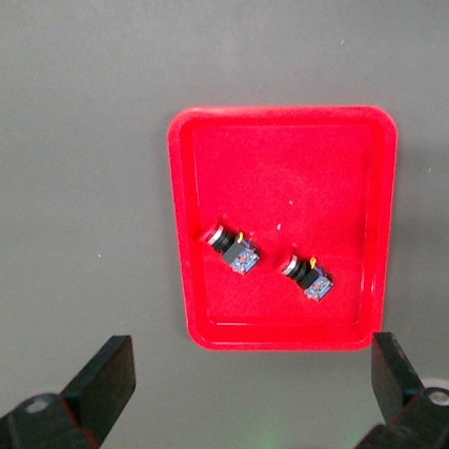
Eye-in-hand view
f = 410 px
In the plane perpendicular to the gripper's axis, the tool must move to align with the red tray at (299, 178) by 34 mm to the right and 67 mm up.
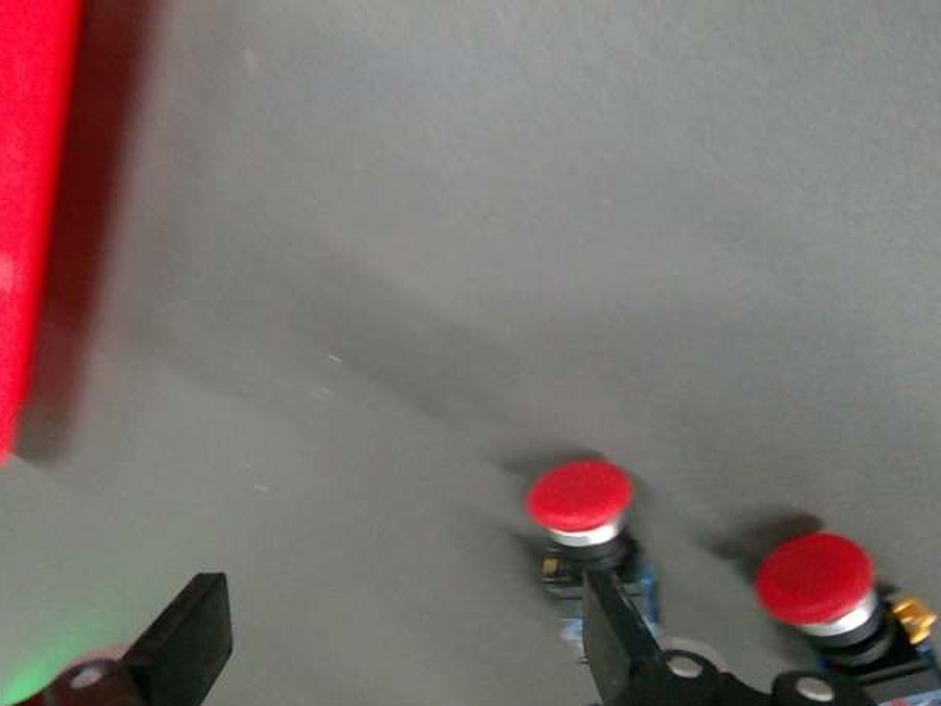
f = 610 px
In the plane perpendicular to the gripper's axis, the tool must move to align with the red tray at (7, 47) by 172 mm to the left and 192 mm up.
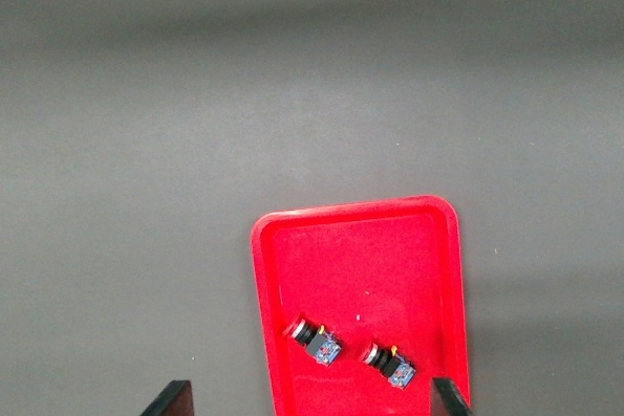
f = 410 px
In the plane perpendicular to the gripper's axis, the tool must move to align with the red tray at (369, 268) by 51 mm to the right and 5 mm up.
